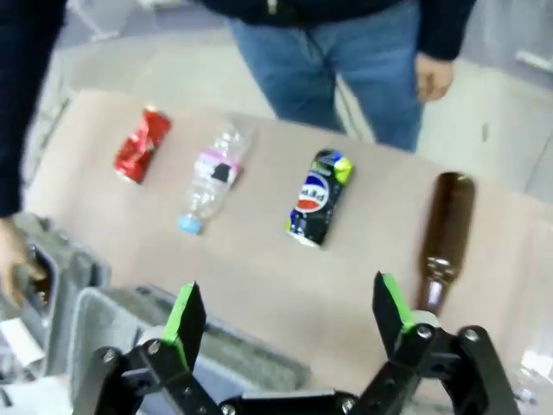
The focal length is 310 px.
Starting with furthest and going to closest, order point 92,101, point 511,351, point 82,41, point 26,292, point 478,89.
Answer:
point 82,41
point 478,89
point 92,101
point 26,292
point 511,351

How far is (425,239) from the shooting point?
1.051 ft

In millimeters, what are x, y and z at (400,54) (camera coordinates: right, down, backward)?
(177, -229, -387)

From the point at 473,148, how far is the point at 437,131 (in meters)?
0.17

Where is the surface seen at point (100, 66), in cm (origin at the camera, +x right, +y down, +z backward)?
(-145.3, -121.8, -211.3)

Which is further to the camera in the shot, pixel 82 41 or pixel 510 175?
pixel 82 41

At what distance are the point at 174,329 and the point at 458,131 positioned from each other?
1399mm

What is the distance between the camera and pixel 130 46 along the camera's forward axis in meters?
2.08

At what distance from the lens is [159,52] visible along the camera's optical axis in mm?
1923

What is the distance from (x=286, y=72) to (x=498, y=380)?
53.9 centimetres

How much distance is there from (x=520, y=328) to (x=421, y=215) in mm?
196

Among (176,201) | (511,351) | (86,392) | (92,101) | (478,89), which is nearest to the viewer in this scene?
(86,392)

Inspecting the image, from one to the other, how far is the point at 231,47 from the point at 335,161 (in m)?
1.69

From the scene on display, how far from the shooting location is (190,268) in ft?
1.40

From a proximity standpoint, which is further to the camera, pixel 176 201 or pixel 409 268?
pixel 176 201

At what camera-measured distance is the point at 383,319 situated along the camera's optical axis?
123 millimetres

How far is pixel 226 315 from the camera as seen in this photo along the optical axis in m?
0.39

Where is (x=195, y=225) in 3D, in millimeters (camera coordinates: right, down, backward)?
(-108, 15, -409)

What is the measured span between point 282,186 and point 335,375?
25.1cm

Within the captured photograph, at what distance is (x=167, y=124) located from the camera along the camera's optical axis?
0.51 metres

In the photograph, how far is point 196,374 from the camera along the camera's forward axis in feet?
1.24

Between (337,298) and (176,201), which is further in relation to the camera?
(176,201)

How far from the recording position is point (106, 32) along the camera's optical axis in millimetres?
2280
